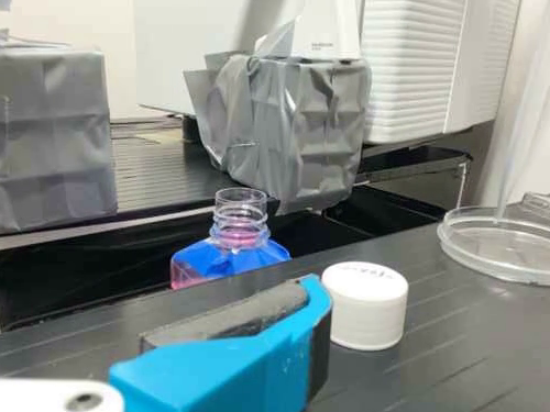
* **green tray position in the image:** Not in this picture.
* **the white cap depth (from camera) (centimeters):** 20.6
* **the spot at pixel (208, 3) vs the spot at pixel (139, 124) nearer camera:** spot at pixel (208, 3)
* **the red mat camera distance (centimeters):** No red mat in view.
